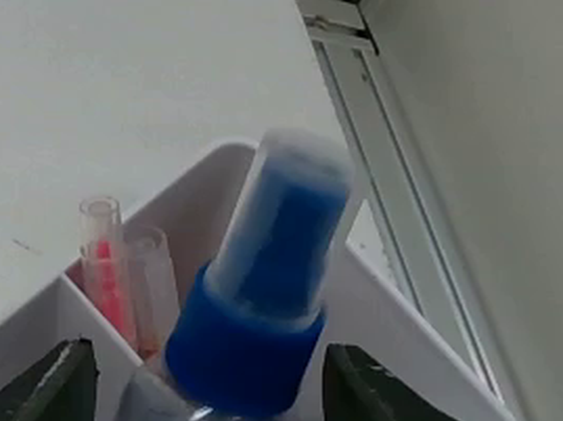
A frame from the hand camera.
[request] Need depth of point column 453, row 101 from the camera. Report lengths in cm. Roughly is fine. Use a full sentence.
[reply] Point column 453, row 101 is at a depth of 53 centimetres.
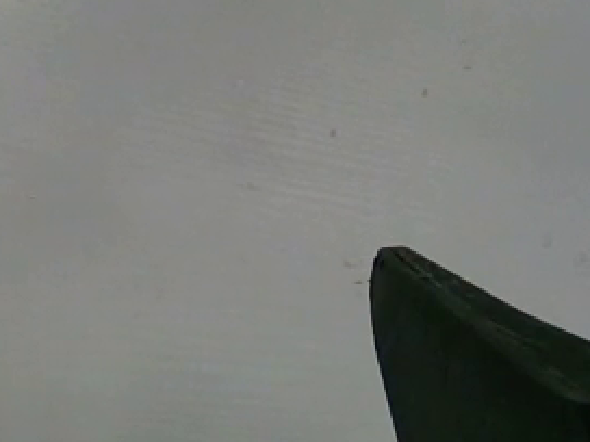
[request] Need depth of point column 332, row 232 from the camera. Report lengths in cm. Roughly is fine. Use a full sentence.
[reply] Point column 332, row 232 is at a depth of 31 centimetres.
